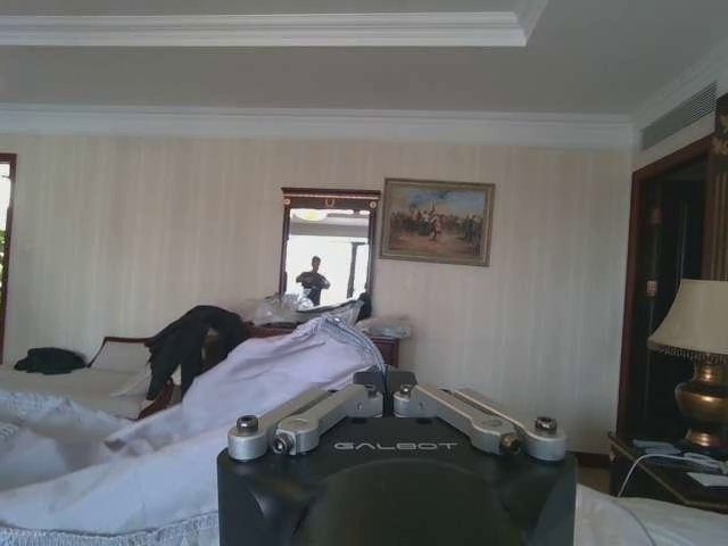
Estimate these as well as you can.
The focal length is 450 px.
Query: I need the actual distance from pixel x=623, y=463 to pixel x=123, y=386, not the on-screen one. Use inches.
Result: Roughly 117.6 in.
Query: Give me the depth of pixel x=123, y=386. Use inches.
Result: It's 119.8 in away.
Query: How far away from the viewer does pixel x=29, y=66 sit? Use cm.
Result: It's about 293.7 cm away.
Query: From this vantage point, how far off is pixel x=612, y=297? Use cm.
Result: Its depth is about 319.1 cm.
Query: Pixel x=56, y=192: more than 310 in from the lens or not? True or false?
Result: False.
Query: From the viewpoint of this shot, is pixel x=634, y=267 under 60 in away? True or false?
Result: False.
